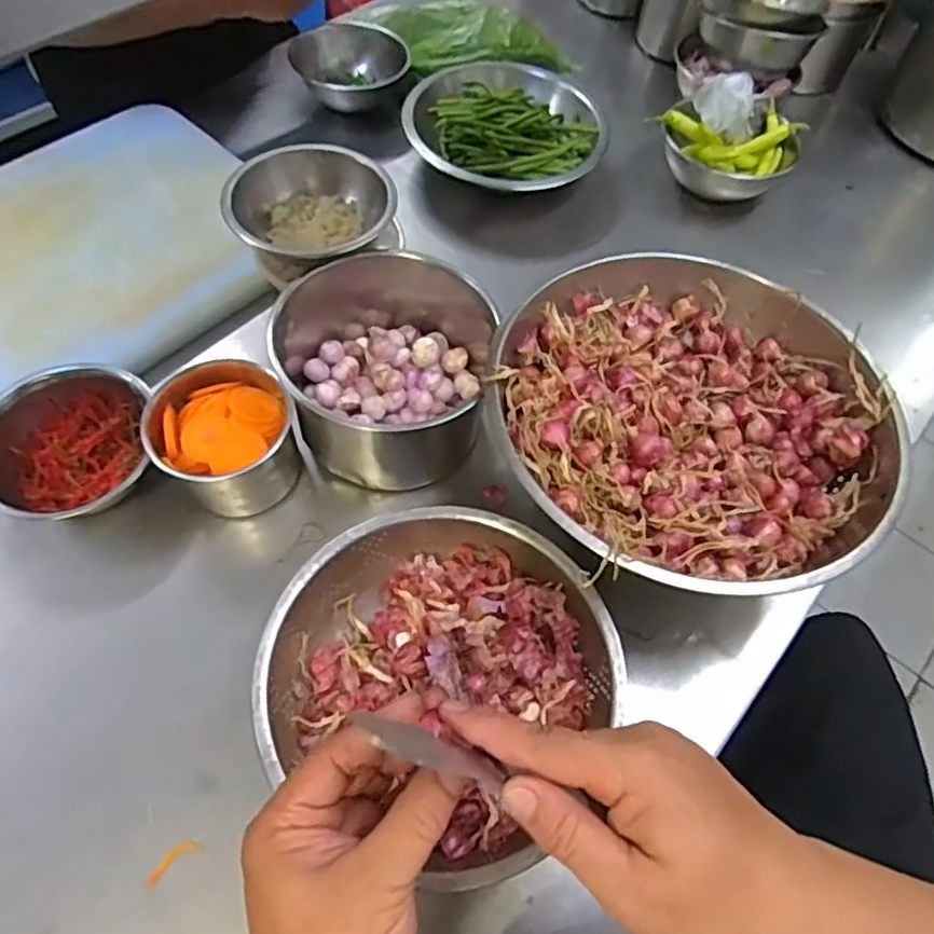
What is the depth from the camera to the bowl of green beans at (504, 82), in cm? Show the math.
Edge pixels: (401, 127), (606, 127)
Actual span across the line of sight ≈ 26.4 cm
Span in pixels = 606 − 401 = 205 px
Focal length ≈ 680 px
Depth = focal length × actual span ÷ span in pixels = 680 × 26.4 ÷ 205 = 87.6 cm
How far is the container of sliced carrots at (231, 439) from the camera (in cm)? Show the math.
Edge pixels: (141, 438), (295, 438)
Actual span across the line of sight ≈ 13.9 cm
Span in pixels = 295 − 141 = 154 px
Depth = focal length × actual span ÷ span in pixels = 680 × 13.9 ÷ 154 = 61.4 cm
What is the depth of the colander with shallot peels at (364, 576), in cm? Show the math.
Edge pixels: (255, 662), (544, 856)
Actual span across the line of sight ≈ 26.4 cm
Span in pixels = √((544 − 255)² + (856 − 662)²) = 348 px
Depth = focal length × actual span ÷ span in pixels = 680 × 26.4 ÷ 348 = 51.6 cm
